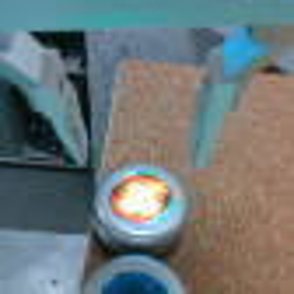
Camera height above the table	10in.
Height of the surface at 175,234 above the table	1in.
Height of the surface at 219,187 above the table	0in.
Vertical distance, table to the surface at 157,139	0in.
